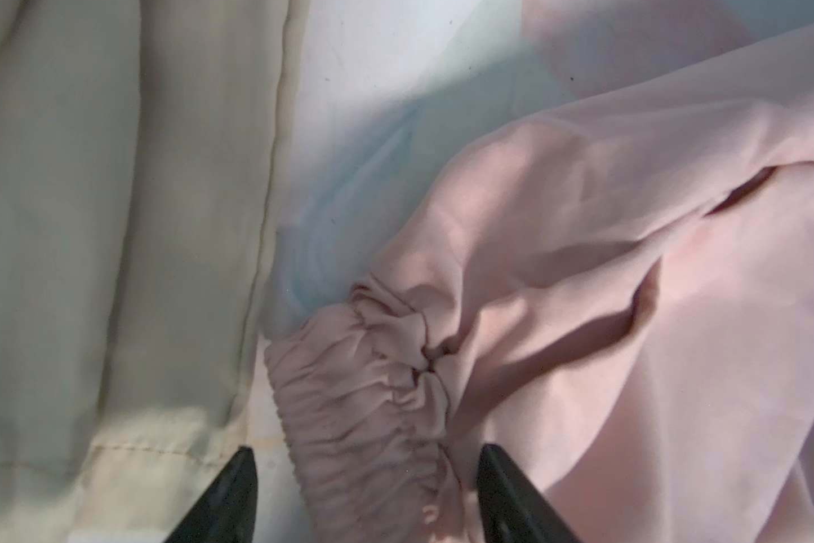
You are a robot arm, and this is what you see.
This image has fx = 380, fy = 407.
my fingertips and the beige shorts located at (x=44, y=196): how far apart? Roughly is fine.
approx. 0.10 metres

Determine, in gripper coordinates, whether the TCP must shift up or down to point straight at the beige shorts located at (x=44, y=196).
up

